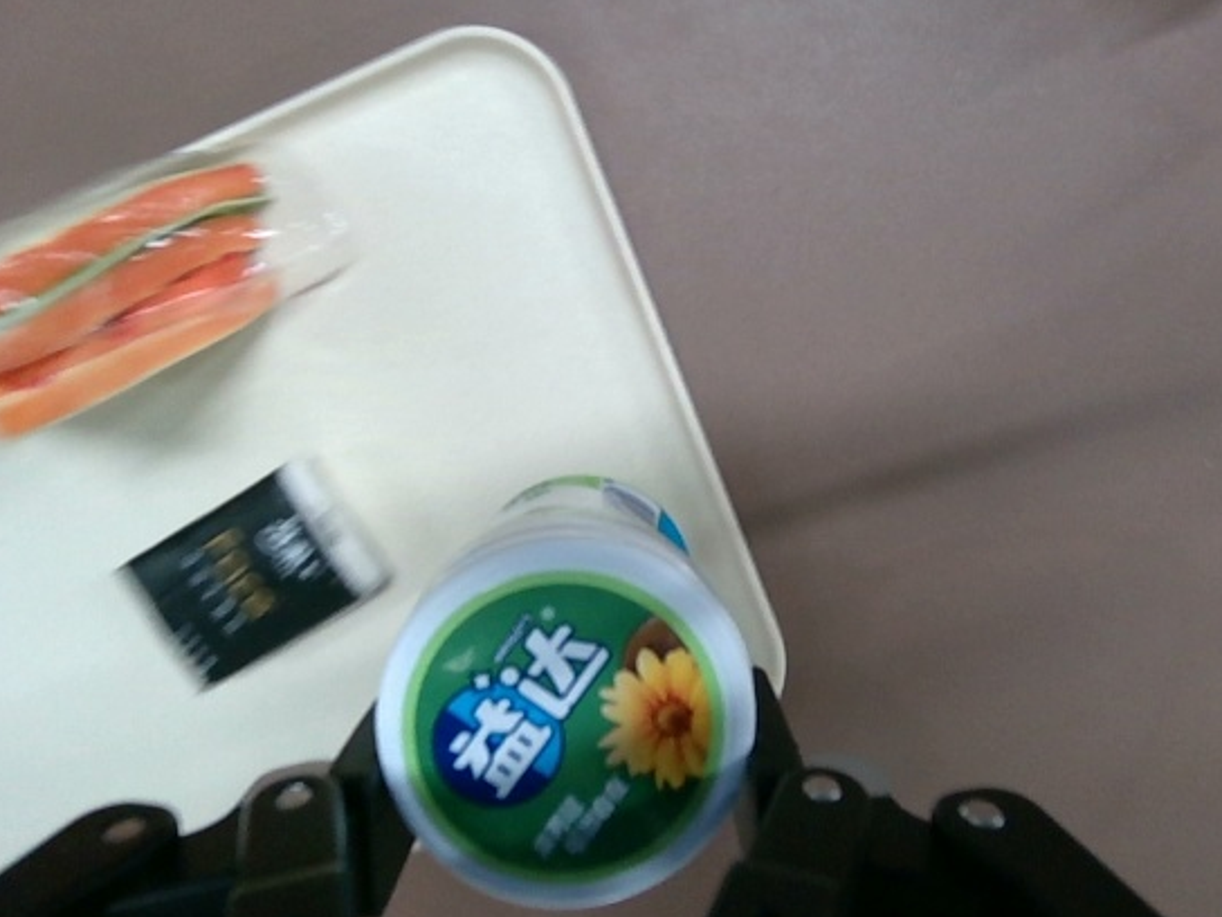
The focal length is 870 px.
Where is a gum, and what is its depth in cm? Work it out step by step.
Location: (567, 733)
Opposite edges: (438, 855), (700, 577)
Span in pixels = √((700 − 438)² + (855 − 577)²) = 382 px
Actual span ≈ 5.4 cm
Depth = focal length × actual span / span in pixels = 870 × 5.4 / 382 = 12.3 cm
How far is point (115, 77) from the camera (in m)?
0.306
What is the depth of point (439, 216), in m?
0.303
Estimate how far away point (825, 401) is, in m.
0.303
